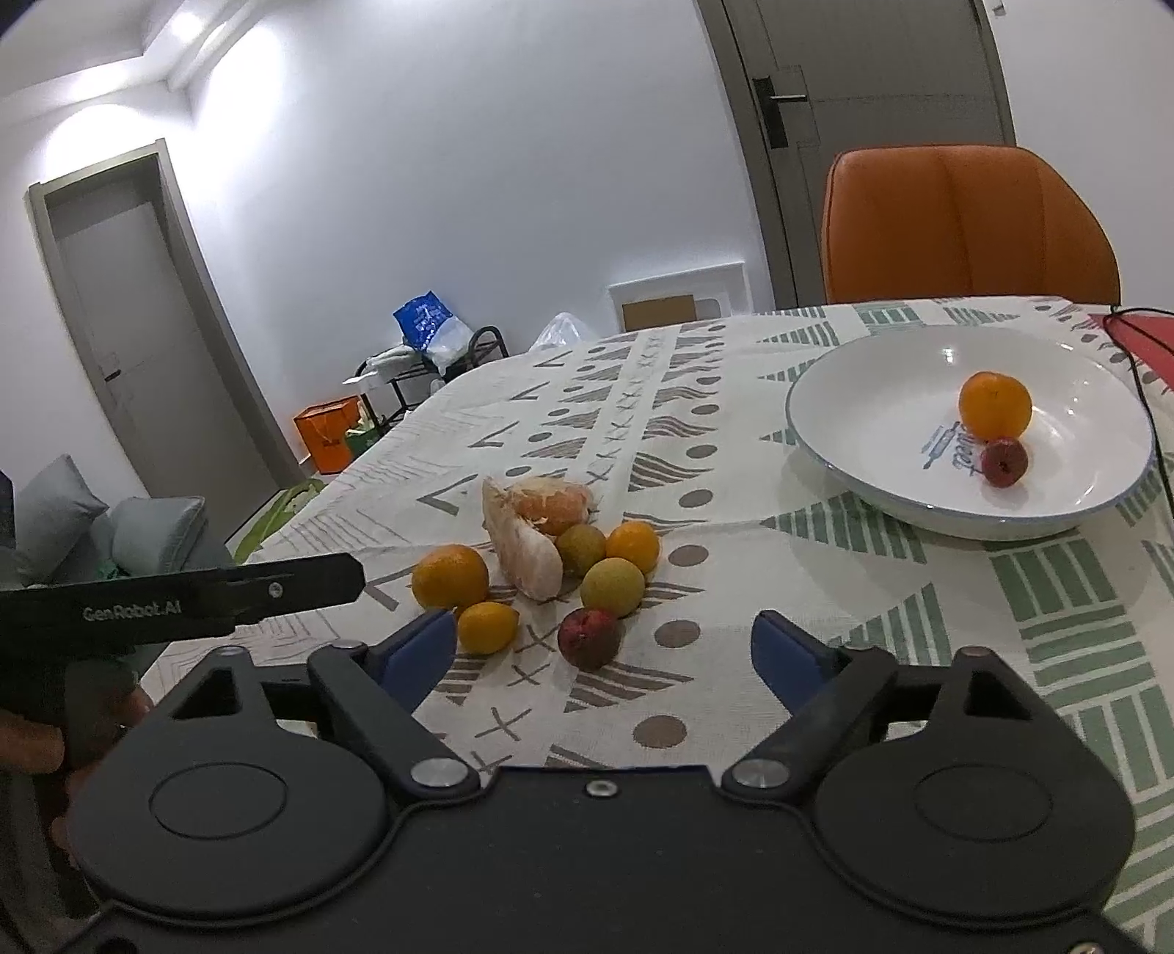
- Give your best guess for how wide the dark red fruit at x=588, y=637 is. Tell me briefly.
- About 2.5 cm.
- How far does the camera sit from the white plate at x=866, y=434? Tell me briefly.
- It's 28.4 cm away.
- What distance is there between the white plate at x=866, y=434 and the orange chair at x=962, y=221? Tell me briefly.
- Somewhere around 59.2 cm.
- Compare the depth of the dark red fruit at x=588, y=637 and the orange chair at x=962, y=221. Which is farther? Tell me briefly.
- It would be the orange chair.
